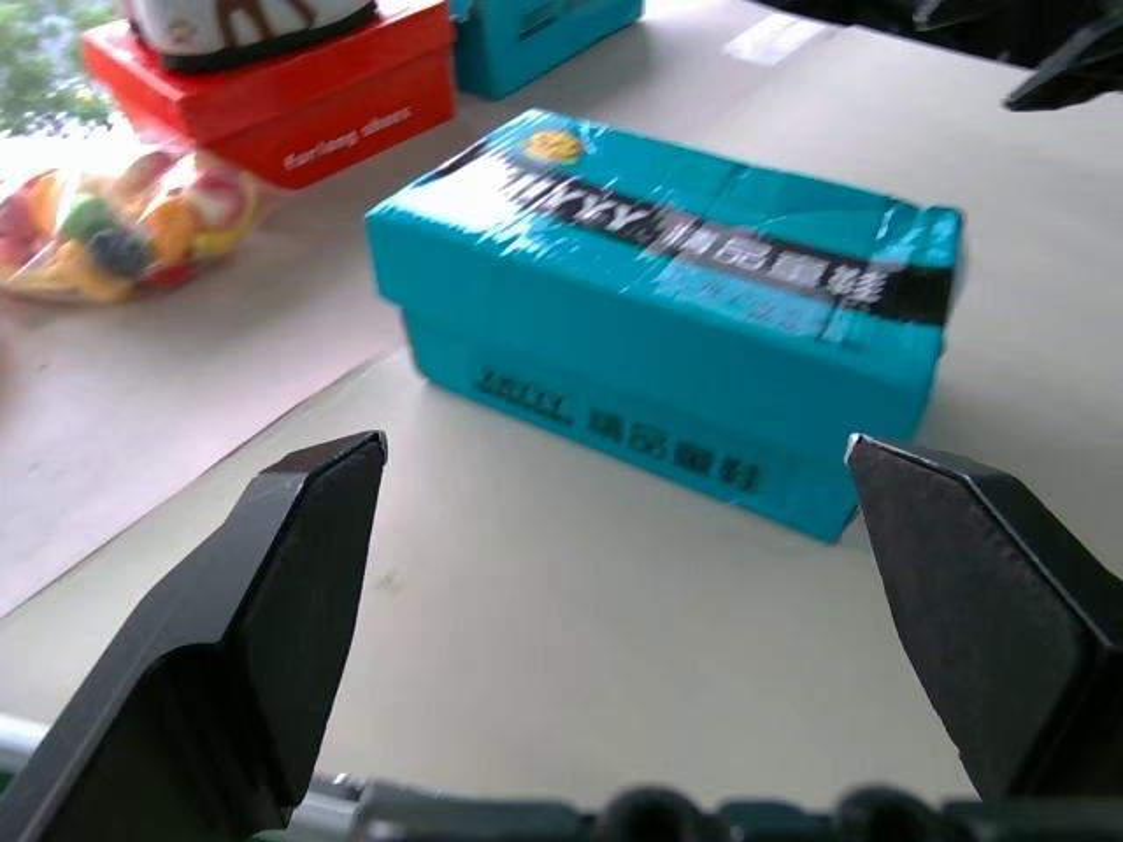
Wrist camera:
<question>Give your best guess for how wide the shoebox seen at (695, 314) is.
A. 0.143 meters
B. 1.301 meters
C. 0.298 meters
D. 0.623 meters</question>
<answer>A</answer>
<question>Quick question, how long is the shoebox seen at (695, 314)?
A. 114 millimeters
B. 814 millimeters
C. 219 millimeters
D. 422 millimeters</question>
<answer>C</answer>
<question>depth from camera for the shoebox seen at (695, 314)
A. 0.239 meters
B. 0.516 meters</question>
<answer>A</answer>
